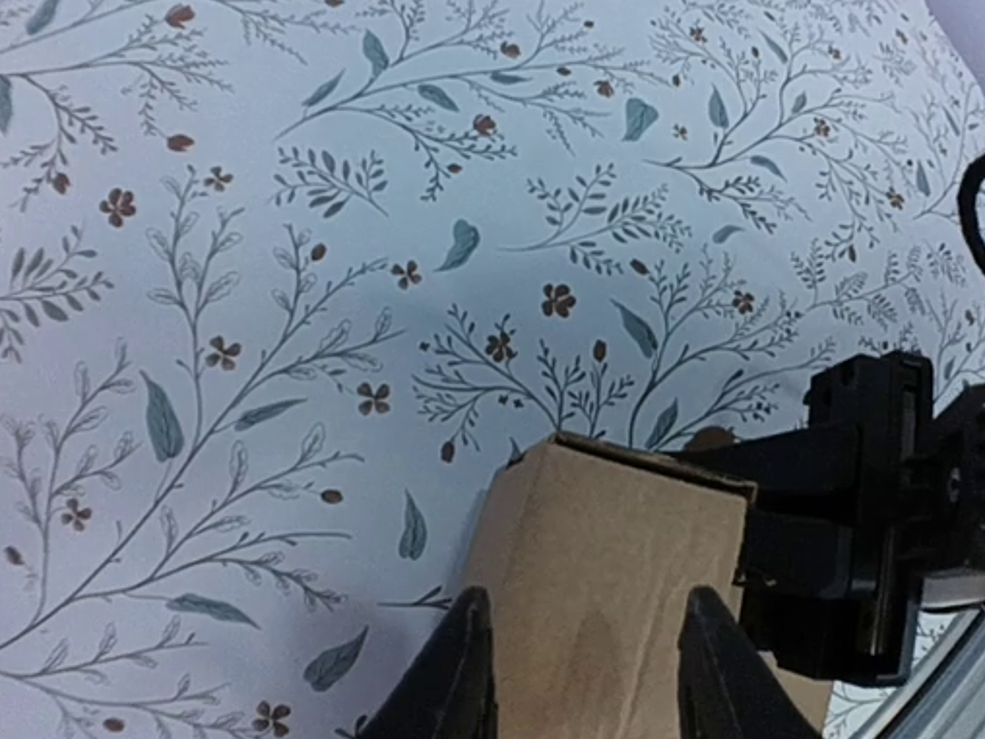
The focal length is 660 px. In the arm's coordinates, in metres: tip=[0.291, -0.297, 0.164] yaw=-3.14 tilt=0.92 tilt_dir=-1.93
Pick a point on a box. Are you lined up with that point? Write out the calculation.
Box: at (596, 540)
Going straight down, the gripper lands at: (512, 600)
Offset right in the image ≈ 0.018 m
Offset up in the image ≈ 0.013 m
Image right, in the arm's axes = (cos(yaw), sin(yaw)) = (cos(-3.14), sin(-3.14)) = (-1.000, -0.002)
Image up, in the arm's axes = (-sin(yaw), cos(yaw)) = (0.002, -1.000)
Move = offset right * image right + offset up * image up = 0.018 * (-1.000, -0.002) + 0.013 * (0.002, -1.000) = (-0.018, -0.013) m
New position = tip + move = (0.291, -0.297) + (-0.018, -0.013) = (0.273, -0.310) m
Length of the move = sqrt((-0.018)^2 + (-0.013)^2) = 0.022 m
Lined up (within 0.02 m)? 0.022 >= 0.02, so no
